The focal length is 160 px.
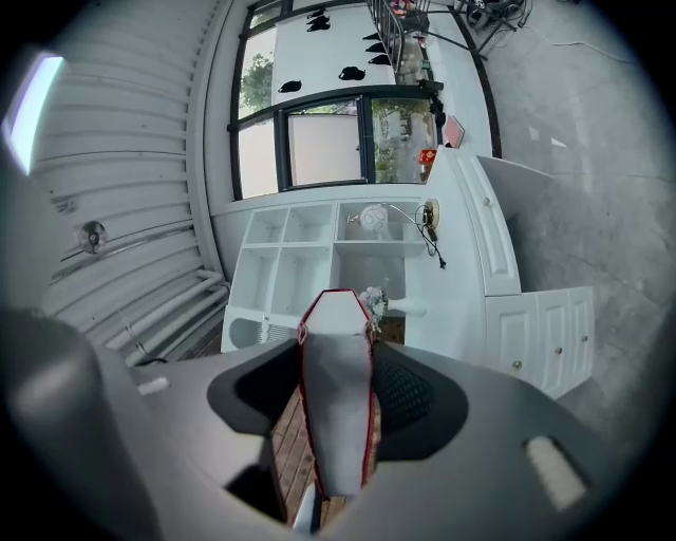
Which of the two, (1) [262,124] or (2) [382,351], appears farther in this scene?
(1) [262,124]

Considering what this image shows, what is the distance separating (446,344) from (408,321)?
0.392 meters

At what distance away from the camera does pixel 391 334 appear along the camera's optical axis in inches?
48.72

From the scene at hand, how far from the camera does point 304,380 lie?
92 millimetres

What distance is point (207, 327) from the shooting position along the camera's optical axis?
1317mm

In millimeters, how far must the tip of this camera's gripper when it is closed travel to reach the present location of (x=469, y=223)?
539

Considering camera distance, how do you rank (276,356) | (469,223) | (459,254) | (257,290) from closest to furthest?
(276,356)
(469,223)
(459,254)
(257,290)

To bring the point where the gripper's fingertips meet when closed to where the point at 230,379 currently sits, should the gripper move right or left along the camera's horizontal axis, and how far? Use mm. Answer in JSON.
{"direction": "left", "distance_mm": 32}

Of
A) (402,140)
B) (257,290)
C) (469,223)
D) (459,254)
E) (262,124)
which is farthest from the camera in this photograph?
(402,140)

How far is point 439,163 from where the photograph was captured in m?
0.549

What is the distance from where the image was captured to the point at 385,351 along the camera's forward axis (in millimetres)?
79

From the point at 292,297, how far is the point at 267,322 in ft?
0.962

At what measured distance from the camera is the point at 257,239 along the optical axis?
1.123 m

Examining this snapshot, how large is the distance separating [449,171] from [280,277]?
990mm

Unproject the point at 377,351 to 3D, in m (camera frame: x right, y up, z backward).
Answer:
(0.022, -0.050, -0.084)

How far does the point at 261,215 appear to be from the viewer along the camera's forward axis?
3.652 ft

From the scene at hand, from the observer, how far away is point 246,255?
1.033 meters

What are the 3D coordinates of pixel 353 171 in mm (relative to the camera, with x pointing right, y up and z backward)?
(147, 953, -1494)

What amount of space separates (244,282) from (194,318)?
0.810m

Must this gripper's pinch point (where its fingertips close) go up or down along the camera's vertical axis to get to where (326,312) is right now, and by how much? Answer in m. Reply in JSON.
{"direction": "up", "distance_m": 0.021}

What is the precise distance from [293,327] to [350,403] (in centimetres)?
74.7

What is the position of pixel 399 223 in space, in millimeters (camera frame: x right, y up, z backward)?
(431, 296, -1075)

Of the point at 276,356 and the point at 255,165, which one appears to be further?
the point at 255,165

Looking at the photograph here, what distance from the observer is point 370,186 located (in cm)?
104.9

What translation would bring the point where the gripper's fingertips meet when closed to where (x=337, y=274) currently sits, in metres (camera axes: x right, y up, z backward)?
(-0.002, -0.002, -0.866)

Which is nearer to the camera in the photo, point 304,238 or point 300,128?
point 304,238

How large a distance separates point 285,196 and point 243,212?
532 millimetres
